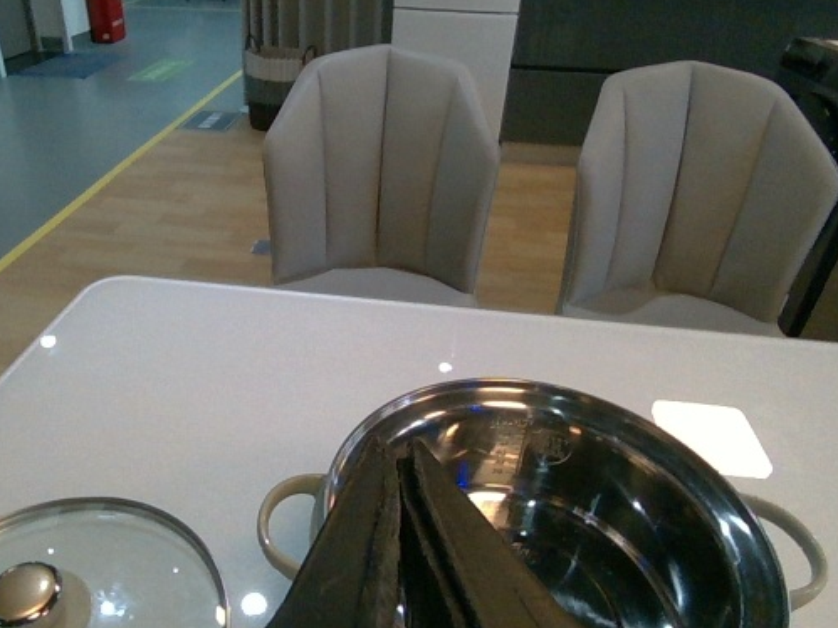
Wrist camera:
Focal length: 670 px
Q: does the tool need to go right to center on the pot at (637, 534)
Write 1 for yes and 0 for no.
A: 1
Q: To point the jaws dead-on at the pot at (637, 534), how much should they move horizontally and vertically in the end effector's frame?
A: right 18.2 centimeters; down 25.6 centimeters
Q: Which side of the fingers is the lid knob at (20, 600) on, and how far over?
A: left 19.3 centimeters
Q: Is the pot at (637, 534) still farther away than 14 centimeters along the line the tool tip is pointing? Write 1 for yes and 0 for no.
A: 1
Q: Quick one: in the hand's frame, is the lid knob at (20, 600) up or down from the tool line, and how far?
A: down 27.4 centimeters
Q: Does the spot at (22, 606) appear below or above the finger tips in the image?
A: below
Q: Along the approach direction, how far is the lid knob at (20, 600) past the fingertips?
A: about 18.2 centimeters
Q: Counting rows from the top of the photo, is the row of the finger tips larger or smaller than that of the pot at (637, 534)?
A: smaller
